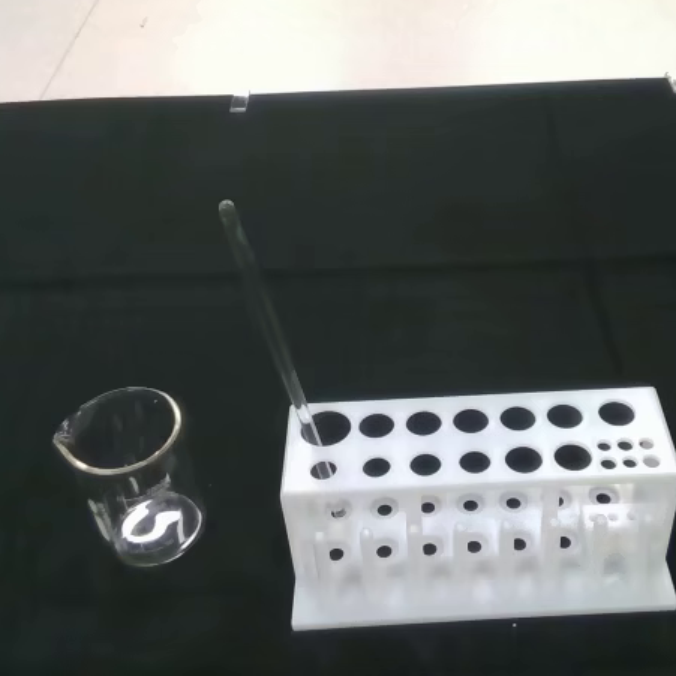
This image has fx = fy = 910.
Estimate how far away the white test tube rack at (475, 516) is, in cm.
54.4
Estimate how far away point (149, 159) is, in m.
0.948
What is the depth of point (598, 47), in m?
2.894
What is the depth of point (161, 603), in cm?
56.3
